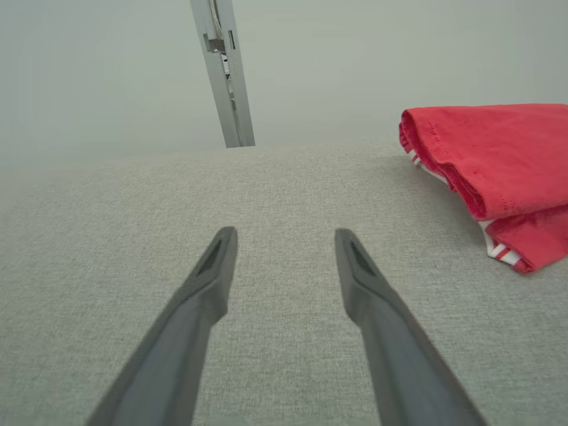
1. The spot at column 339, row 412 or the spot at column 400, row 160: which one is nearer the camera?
the spot at column 339, row 412
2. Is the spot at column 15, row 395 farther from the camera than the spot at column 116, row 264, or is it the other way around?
the spot at column 116, row 264
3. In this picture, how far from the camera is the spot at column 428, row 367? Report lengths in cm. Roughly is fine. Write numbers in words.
six centimetres
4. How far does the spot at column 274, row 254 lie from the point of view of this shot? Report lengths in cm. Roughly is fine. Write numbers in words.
twenty-four centimetres
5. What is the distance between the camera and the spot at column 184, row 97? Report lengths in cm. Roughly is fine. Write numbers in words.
sixty-eight centimetres
